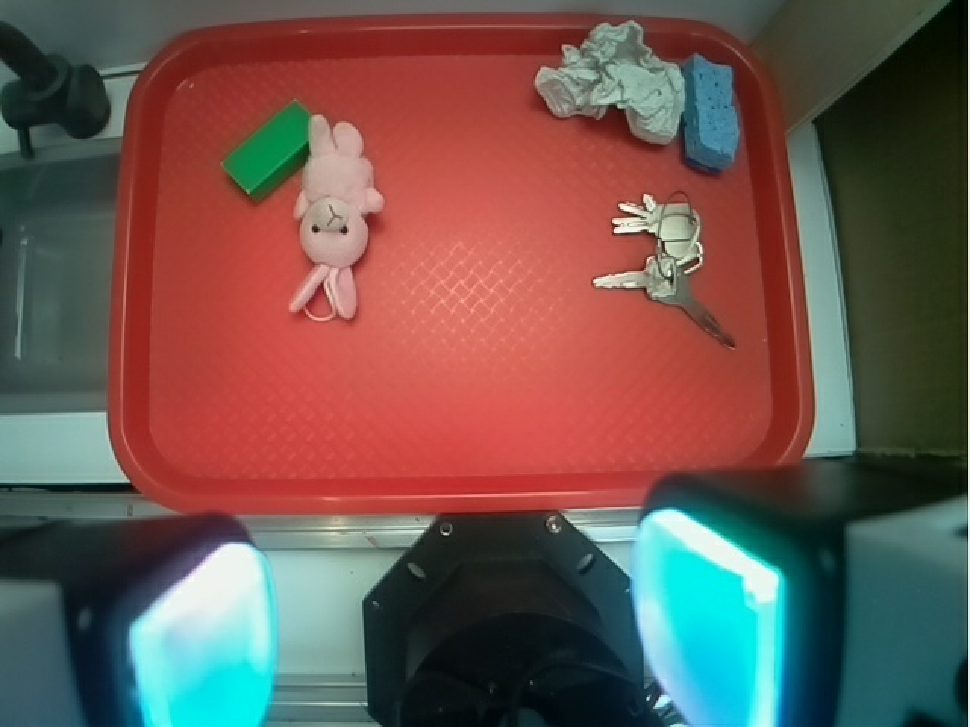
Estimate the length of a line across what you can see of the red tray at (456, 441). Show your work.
Real size ≈ 42.0 cm
Edges: (115, 264), (799, 264)
Apparent size = 799 - 115 = 684 px
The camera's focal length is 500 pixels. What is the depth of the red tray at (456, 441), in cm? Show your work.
Distance = focal length * real size / apparent size = 500 * 42.0 / 684 = 30.7 cm
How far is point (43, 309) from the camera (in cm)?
31.2
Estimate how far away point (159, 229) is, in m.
0.310
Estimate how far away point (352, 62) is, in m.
0.321
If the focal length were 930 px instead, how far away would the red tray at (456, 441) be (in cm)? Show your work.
Distance = focal length * real size / apparent size = 930 * 42.0 / 684 = 57.1 cm
